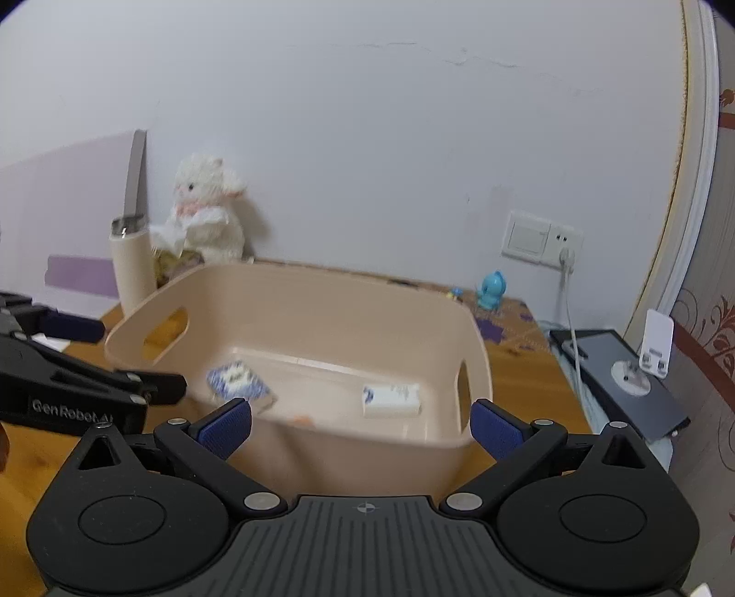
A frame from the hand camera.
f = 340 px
(1) Any white pack in view? Write 1 for yes and 0 for no.
Solution: 1
(2) Find any box and give the pixel. Answer 'n/a' if you can't see it.
Solution: (x=237, y=384)
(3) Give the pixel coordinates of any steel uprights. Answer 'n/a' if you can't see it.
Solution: n/a
(4) Relative to the camera, is the point at (x=144, y=157) farther off than the point at (x=149, y=329)? Write 1 for yes and 0 for no.
Solution: 1
